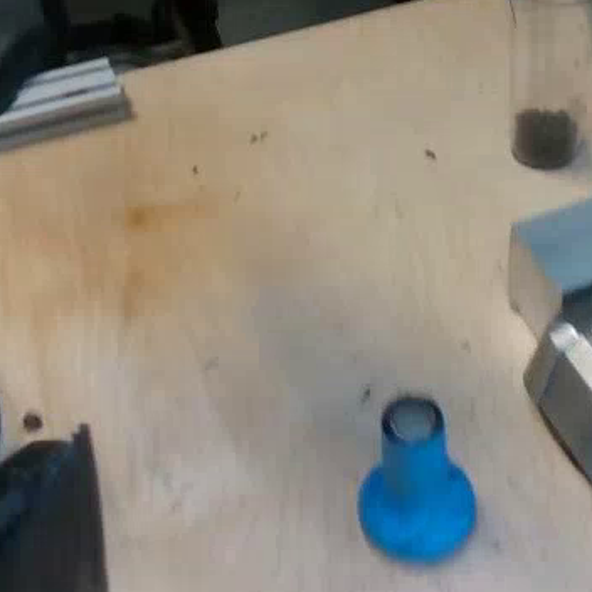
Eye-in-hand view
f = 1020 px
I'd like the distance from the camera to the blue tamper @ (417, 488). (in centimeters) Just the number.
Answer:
41
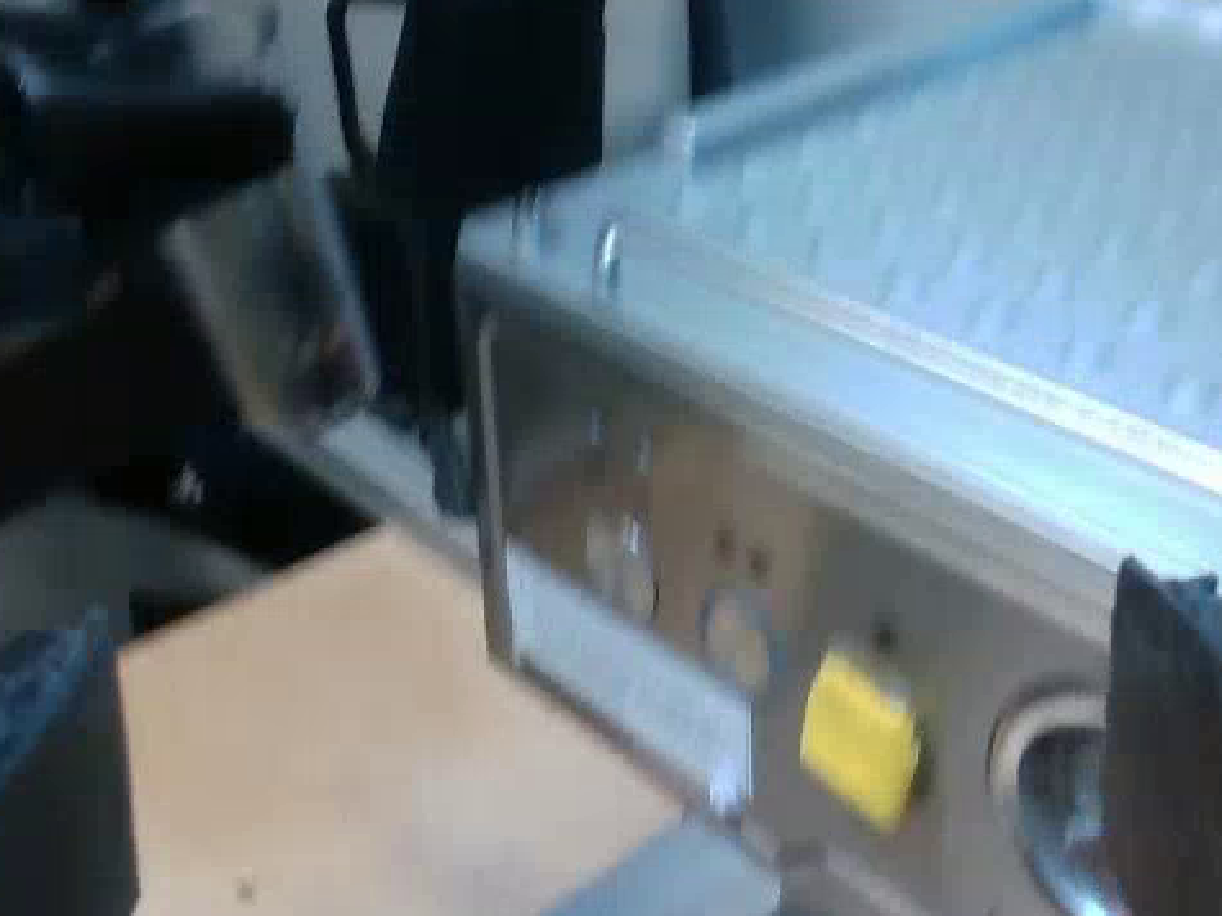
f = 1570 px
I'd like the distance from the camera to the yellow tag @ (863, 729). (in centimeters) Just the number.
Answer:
24
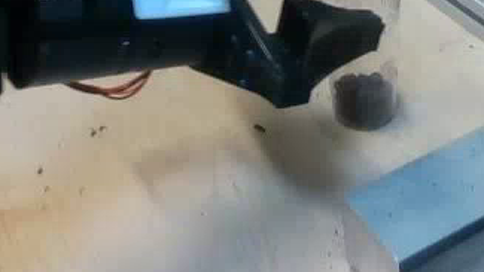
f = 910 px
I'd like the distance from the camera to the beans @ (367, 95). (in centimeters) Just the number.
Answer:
55
